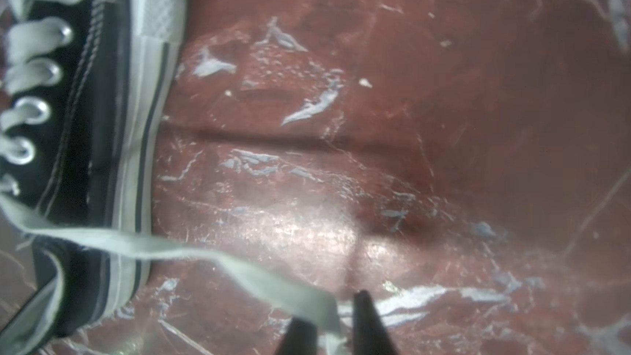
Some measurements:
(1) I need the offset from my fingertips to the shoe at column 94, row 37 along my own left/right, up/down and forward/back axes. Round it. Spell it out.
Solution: left: eleven centimetres / up: eight centimetres / forward: six centimetres
